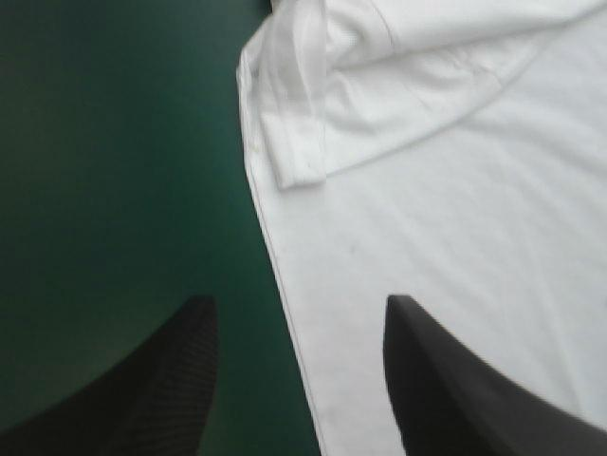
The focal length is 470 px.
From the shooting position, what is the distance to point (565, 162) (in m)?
0.295

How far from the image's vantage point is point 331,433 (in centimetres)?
28.2

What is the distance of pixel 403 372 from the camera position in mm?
101

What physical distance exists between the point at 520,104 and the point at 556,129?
27 mm

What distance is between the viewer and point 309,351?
0.285 m

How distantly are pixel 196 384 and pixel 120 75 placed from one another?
0.870 feet

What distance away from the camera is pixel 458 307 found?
0.286 metres

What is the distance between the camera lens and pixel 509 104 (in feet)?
0.983

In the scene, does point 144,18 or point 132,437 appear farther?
point 144,18

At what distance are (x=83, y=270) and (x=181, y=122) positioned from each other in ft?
0.371

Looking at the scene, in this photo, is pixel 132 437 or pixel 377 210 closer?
pixel 132 437

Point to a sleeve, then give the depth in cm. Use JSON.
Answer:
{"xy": [299, 132], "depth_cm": 30.0}

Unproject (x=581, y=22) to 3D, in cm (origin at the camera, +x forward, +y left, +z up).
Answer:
(30.4, -18.1, 11.7)

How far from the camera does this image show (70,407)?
7.1cm

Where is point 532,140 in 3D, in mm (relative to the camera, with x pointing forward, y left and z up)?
(297, -146, 40)

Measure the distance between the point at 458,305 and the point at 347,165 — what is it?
0.109m

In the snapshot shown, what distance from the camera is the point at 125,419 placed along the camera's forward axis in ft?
0.218
